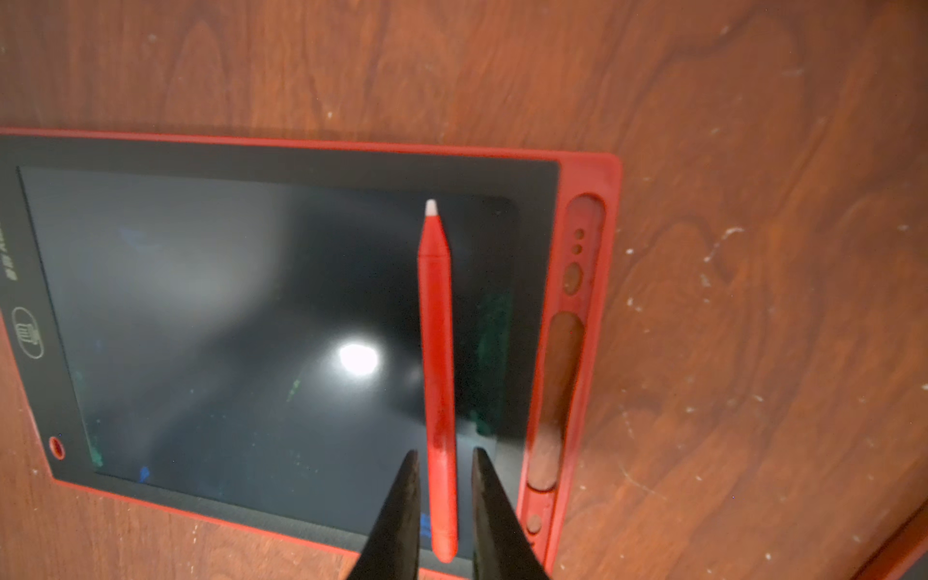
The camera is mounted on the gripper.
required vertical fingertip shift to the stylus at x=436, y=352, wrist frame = Up by 3.3 centimeters
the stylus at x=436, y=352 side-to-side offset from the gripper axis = Left by 0.5 centimeters
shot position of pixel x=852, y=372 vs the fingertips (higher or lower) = Higher
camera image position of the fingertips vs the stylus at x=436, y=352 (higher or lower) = Lower
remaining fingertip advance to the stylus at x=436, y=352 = 1.0 centimeters
